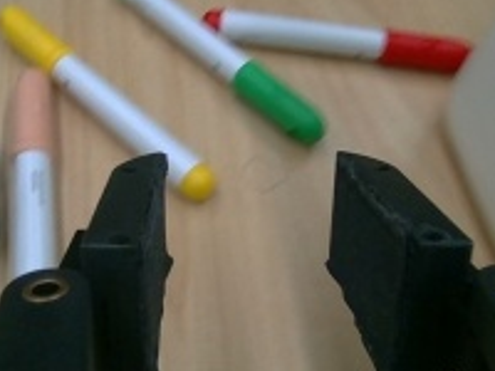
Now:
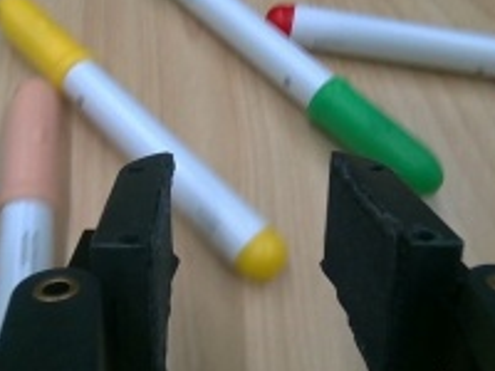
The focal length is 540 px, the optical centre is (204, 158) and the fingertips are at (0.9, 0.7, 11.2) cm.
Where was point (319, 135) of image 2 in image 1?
[242, 103]
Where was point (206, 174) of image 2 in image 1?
[159, 130]
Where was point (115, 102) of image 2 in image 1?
[92, 84]
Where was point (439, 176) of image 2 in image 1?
[323, 129]
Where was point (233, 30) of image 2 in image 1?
[178, 31]
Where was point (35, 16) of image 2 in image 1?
[29, 22]
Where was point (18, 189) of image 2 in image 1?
[26, 143]
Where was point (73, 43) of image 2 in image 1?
[58, 42]
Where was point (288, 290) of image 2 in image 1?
[218, 209]
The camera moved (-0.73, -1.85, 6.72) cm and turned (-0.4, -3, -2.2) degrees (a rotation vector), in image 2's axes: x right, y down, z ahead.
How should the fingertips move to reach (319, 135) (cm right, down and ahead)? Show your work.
Match in image 1: (242, 103)
Lens distortion: small
Without the rotation = (242, 103) rotated by (0.4, 3, 2.2) degrees = (273, 101)
Shift in x = 273 - 319 = -46 px
Pixels from centre = 273 - 204 = 69 px
Depth = (focal length · move right - pixels from centre · move ahead) / shift = (540 · (-0.73) - 69 · 6.72) / (-46) = (-394.2 - 463.68) / (-46) = -857.88 / (-46) = 18.6 cm
Right of the camera = (x - centre x) · depth / focal length = (319 - 204) · 18.6 / 540 = 4.0 cm
Down from the camera = (y - centre y) · depth / focal length = (135 - 158) · 18.6 / 540 = -0.8 cm
From the fingertips = (right, down, depth) - fingertips = (4.0, -0.8, 18.6) - (0.9, 0.7, 11.2) = (3.1, -1.5, 7.4) cm
Between the fingers? no
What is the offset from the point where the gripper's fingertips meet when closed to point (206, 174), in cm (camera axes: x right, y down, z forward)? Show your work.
Match in image 1: (159, 130)
Lens distortion: small
Without the rotation = (159, 130) rotated by (0.4, 3, 2.2) degrees = (189, 125)
Shift in y = 125 - 174 = -49 px
Pixels from centre = 125 - 158 = -33 px
Depth = (focal length · move down - pixels from centre · move ahead) / shift = (540 · (-1.85) - (-33) · 6.72) / (-49) = (-999 - (-221.76)) / (-49) = -777.24 / (-49) = 15.9 cm
Right of the camera = (x - centre x) · depth / focal length = (206 - 204) · 15.9 / 540 = 0.1 cm
Down from the camera = (y - centre y) · depth / focal length = (174 - 158) · 15.9 / 540 = 0.5 cm
From the fingertips = (right, down, depth) - fingertips = (0.1, 0.5, 15.9) - (0.9, 0.7, 11.2) = (-0.8, -0.2, 4.7) cm
Between the fingers? no
